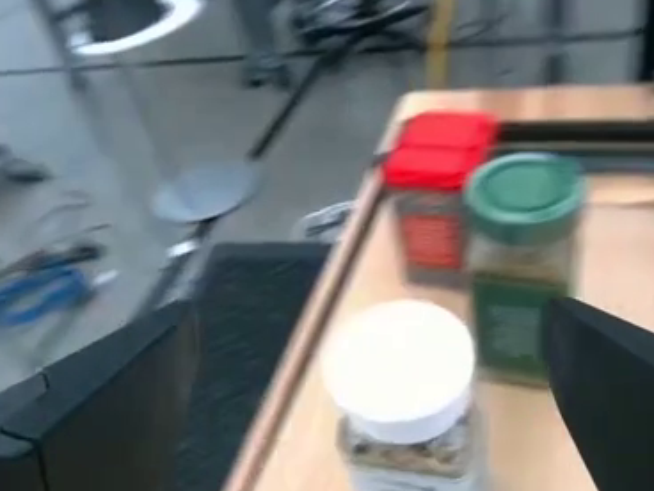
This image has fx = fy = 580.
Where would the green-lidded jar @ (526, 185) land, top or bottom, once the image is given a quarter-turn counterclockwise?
top

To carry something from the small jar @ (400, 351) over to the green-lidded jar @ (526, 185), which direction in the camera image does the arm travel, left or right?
right

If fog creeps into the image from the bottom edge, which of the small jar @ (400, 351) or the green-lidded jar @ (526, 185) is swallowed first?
the small jar

